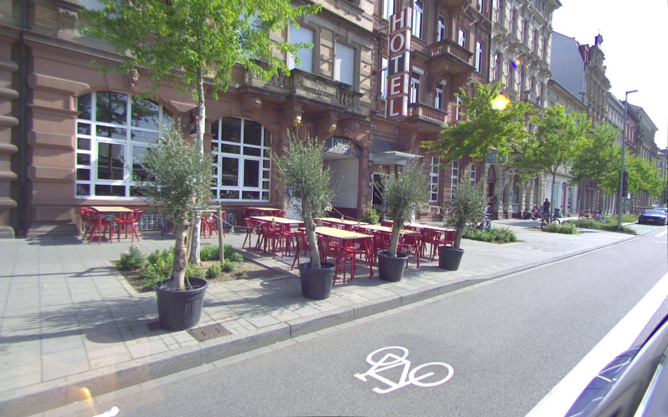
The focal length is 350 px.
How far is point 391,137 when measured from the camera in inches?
676

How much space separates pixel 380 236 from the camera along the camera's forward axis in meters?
6.83

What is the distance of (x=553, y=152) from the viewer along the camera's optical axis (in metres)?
18.7

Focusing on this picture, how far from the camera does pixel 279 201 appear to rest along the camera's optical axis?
5097mm

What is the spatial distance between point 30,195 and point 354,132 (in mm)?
11263

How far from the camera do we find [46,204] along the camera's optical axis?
327 inches

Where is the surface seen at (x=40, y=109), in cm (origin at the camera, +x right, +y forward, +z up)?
(-682, 814, 216)

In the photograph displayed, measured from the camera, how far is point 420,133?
18.6m

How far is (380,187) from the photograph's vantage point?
6002mm

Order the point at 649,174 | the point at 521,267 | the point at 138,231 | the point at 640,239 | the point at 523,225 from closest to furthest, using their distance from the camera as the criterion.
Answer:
the point at 521,267 → the point at 138,231 → the point at 640,239 → the point at 523,225 → the point at 649,174

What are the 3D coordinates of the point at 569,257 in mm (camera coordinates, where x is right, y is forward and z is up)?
(6972, 10033, -1488)

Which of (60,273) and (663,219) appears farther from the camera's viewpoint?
(663,219)

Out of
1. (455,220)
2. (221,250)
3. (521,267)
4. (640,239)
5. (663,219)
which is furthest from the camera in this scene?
(663,219)

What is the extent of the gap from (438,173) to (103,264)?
18.1 metres

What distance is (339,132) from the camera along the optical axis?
582 inches

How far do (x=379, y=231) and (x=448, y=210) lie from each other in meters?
1.43

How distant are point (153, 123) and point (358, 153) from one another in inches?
361

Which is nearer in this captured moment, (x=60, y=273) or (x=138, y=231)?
(x=60, y=273)

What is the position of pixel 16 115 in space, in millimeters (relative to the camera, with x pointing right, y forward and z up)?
(-7333, 8086, 2019)

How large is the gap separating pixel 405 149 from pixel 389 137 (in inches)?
48.2

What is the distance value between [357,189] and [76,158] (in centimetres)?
1070

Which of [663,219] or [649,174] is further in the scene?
[649,174]

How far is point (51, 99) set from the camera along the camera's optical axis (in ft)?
27.2
